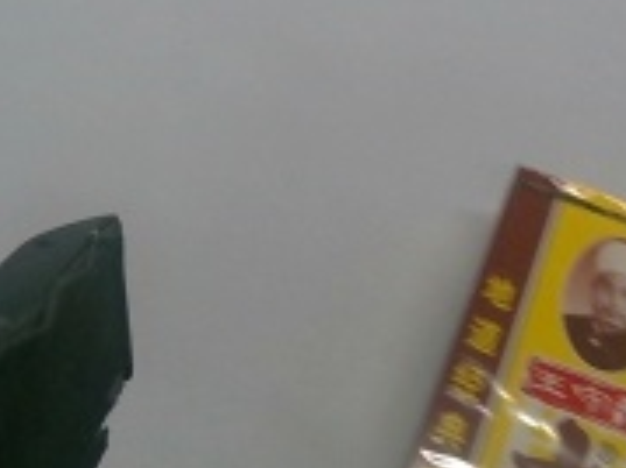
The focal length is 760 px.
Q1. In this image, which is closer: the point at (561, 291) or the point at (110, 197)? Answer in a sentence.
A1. It's the point at (561, 291).

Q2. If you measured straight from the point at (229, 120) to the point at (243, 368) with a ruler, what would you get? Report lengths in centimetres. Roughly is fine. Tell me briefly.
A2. Somewhere around 7 centimeters.

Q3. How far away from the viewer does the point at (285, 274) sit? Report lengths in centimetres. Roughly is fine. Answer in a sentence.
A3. That's 19 centimeters.

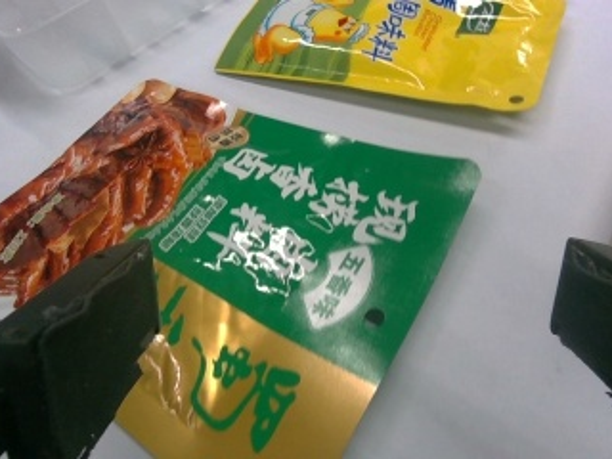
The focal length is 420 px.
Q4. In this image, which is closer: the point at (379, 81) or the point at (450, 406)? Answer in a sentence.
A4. It's the point at (450, 406).

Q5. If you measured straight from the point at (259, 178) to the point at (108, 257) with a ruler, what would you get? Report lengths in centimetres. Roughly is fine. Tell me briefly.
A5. Somewhere around 13 centimeters.

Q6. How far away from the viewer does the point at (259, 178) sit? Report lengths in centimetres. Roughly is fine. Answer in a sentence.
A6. That's 21 centimeters.

